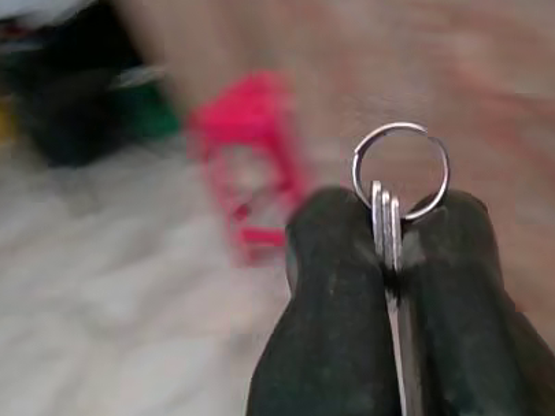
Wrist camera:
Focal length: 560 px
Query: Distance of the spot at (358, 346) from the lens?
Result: 2.4 in
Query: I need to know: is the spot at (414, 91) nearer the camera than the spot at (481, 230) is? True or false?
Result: false
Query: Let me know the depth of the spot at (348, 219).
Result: 3.5 in
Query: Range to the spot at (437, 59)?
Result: 22.0 in
